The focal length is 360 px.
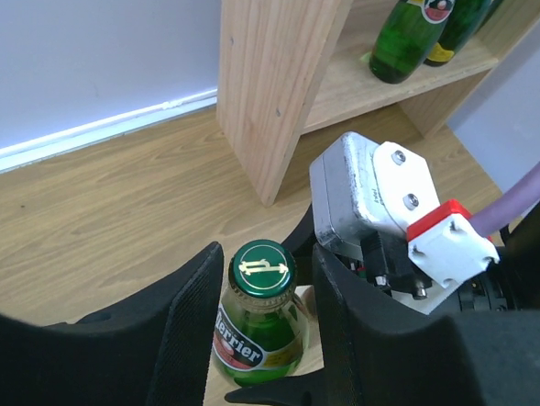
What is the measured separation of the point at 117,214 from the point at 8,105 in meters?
0.21

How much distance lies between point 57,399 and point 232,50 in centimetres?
50.1

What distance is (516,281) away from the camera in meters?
0.16

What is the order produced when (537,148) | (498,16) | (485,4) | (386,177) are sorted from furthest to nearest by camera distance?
(537,148) → (498,16) → (485,4) → (386,177)

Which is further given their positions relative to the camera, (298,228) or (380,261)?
(298,228)

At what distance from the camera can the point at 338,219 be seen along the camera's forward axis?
0.12 m

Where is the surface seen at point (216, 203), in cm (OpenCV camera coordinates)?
(-8.8, 0.1, 60.1)

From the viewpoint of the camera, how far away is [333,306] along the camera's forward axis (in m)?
0.09

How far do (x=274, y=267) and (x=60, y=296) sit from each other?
1.566ft

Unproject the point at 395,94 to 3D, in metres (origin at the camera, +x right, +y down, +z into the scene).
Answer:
(0.170, -0.147, 0.480)

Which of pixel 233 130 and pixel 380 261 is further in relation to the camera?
pixel 233 130

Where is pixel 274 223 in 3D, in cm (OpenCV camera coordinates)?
(0.8, 3.5, 60.3)

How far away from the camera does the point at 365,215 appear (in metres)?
0.11

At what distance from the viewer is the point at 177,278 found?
4.07 inches

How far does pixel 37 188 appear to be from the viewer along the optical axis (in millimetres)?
562

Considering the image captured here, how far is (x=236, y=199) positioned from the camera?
0.61 metres

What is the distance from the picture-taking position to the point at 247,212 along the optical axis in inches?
23.77

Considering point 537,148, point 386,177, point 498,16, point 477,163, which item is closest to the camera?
point 386,177

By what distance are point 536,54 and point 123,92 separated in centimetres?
72.2

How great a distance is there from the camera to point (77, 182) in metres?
0.58

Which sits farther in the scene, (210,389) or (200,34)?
(200,34)

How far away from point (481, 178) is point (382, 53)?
417 millimetres

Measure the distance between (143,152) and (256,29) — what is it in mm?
311
